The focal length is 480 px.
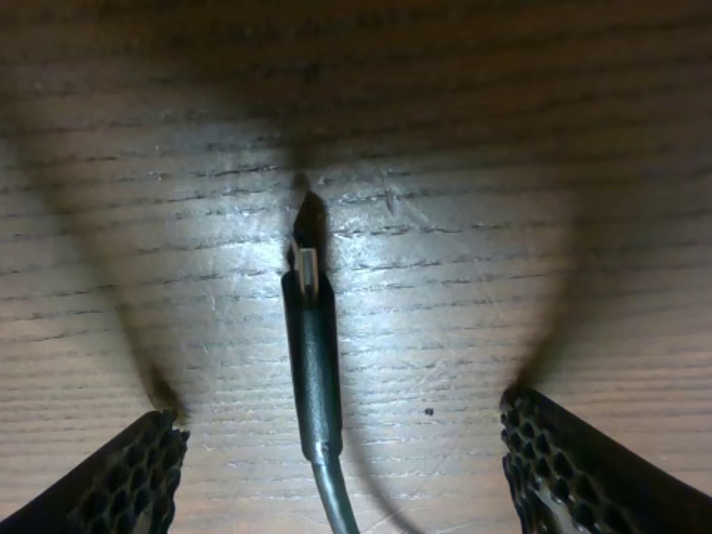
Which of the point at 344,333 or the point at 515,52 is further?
the point at 344,333

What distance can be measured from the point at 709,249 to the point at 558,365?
0.030m

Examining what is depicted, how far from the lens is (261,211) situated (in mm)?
62

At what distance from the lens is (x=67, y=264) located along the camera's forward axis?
6.6 centimetres

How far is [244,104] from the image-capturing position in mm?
52

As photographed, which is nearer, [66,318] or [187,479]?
[66,318]

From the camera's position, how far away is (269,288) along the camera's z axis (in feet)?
0.233

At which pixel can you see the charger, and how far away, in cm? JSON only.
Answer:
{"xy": [310, 349], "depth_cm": 7.1}

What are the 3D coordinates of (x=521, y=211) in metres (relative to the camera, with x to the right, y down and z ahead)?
(0.021, -0.007, 0.064)

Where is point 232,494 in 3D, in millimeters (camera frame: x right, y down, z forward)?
(-31, 57, 119)

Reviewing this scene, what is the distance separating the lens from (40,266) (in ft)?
0.215

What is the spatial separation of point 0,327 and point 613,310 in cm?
9.8

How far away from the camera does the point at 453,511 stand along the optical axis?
0.132 metres

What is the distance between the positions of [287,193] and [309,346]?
23 mm

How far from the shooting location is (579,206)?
2.55 inches

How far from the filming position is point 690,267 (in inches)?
2.89

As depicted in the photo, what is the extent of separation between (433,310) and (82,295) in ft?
0.177
